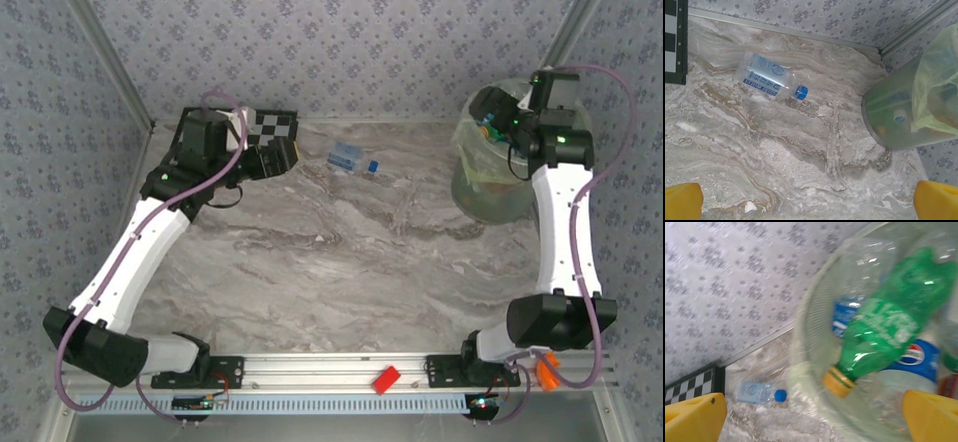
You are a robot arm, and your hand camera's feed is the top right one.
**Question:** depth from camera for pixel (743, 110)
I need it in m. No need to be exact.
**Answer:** 0.43 meters

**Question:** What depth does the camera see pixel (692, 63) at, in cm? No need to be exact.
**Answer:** 41 centimeters

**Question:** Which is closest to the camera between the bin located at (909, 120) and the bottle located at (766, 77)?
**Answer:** the bottle

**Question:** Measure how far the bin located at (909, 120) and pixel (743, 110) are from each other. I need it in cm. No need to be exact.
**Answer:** 39 centimeters

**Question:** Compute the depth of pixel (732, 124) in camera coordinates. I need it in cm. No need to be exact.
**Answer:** 41 centimeters

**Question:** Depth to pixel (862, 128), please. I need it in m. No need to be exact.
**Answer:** 0.61 meters

